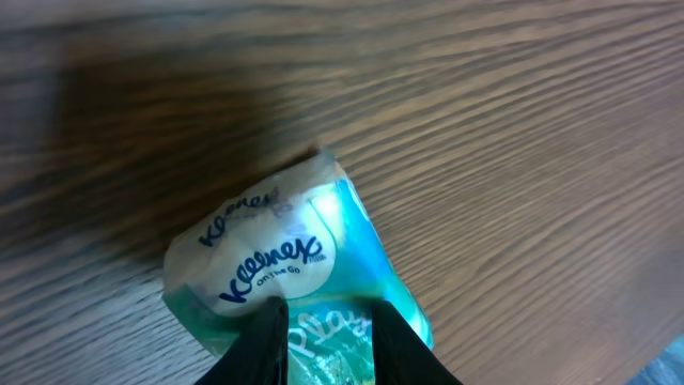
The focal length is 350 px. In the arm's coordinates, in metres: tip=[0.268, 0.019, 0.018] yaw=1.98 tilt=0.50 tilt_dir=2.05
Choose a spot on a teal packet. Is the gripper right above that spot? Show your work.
Teal packet: pixel (285, 245)
Where the gripper would land: (338, 318)
Offset right in the picture ≈ -0.012 m
Offset up in the picture ≈ 0.023 m
Picture right, in the arm's axes = (cos(yaw), sin(yaw)) = (cos(1.98), sin(1.98)) = (-0.398, 0.917)
Picture up, in the arm's axes = (-sin(yaw), cos(yaw)) = (-0.917, -0.398)
Move = offset right × picture right + offset up × picture up = -0.012 × (-0.398, 0.917) + 0.023 × (-0.917, -0.398) = (-0.016, -0.020) m
New position = tip + move = (0.268, 0.019) + (-0.016, -0.020) = (0.252, -0.001) m
Length of the move = √((-0.016)² + (-0.020)²) = 0.026 m
Lined up (within 0.02 m)? 0.026 ≥ 0.02, so no
